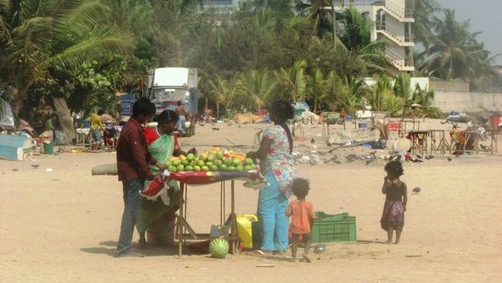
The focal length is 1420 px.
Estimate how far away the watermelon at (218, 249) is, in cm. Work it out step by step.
Edges: (220, 237), (220, 258)
Real size ≈ 21.9 cm
Size in the image = 258 - 237 = 21 px
Distance = focal length · real size / size in the image = 1420 · 21.9 / 21 = 1480.9 cm
